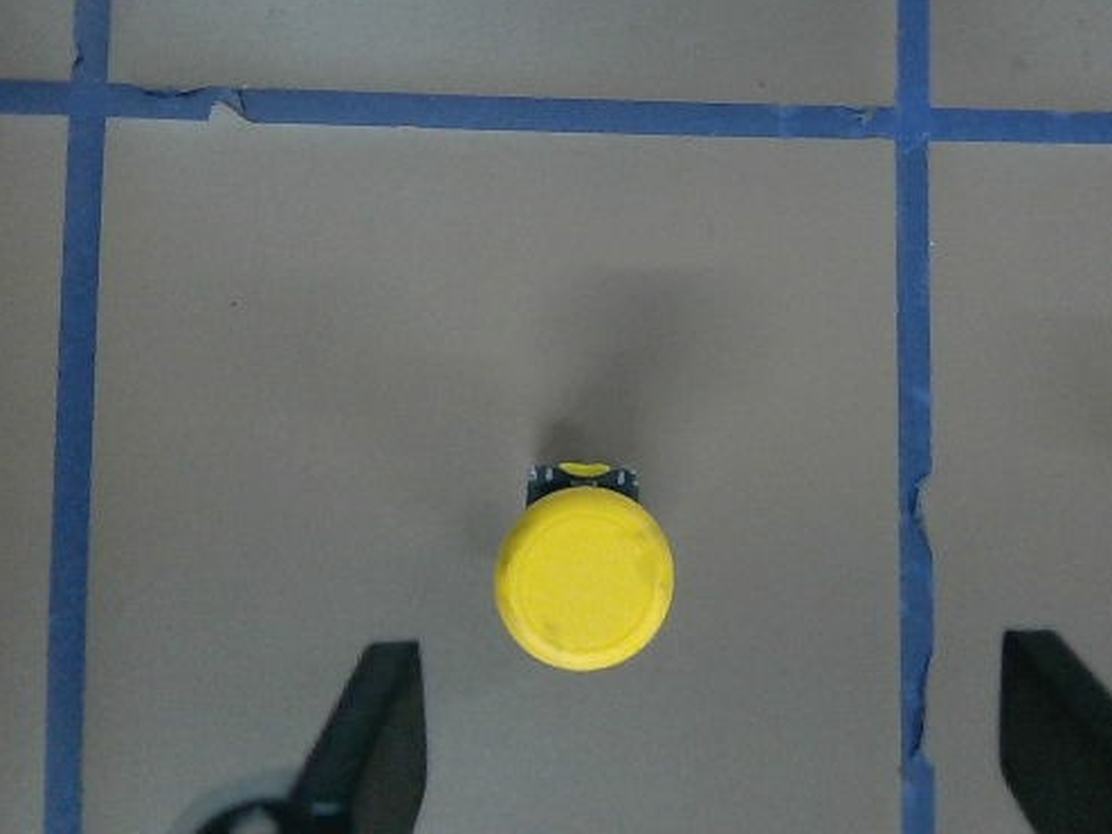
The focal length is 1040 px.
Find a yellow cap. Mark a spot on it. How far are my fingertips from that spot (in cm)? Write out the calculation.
Where the fingertips would meet: pixel (705, 671), depth ~ 16.0 cm
Yellow cap: pixel (587, 565), depth ~ 23.2 cm
Ahead = object depth - fingertip depth = 23.2 - 16.0 = 7.2 cm
Right of the fingertips ~ -2.1 cm
Down from the fingertips ~ 0.2 cm
Distance = sqrt(ahead**2 + right**2 + down**2) = sqrt(7.2**2 + (-2.1)**2 + 0.2**2) = 7.5 cm
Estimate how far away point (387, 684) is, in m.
0.134
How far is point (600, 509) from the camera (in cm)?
23.4
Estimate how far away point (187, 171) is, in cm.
30.1
